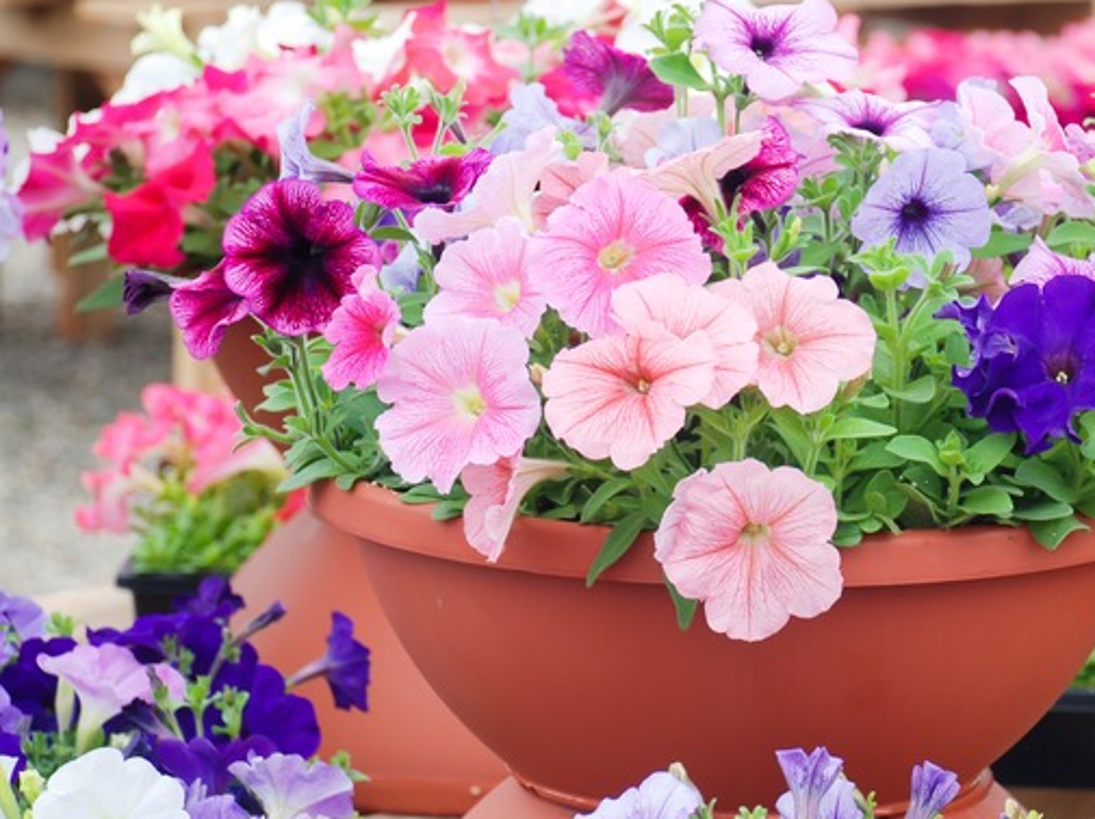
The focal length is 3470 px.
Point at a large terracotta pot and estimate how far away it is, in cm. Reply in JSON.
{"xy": [716, 694], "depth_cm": 143.5}
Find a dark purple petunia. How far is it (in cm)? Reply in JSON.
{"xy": [1048, 356], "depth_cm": 138.4}
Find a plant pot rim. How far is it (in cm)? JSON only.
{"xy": [642, 566], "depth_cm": 140.4}
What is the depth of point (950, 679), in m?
1.445
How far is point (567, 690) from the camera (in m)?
1.451
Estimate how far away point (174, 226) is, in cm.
182.5
